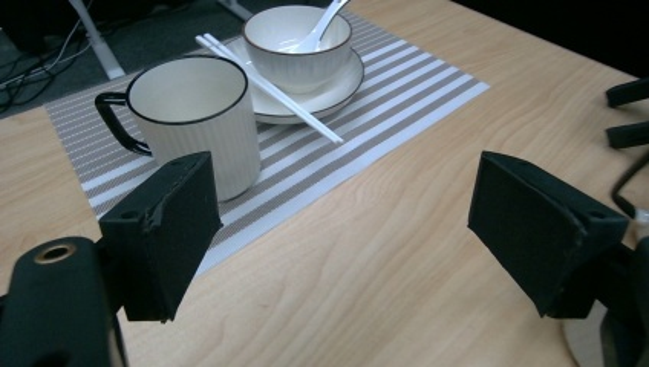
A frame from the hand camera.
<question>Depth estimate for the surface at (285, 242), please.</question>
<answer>Approximately 27.4 centimetres</answer>
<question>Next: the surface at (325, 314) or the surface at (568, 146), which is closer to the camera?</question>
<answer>The surface at (325, 314)</answer>
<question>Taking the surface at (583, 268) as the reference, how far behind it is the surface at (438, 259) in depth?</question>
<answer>Approximately 20.0 centimetres</answer>
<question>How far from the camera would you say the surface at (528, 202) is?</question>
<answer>Approximately 7.8 centimetres</answer>
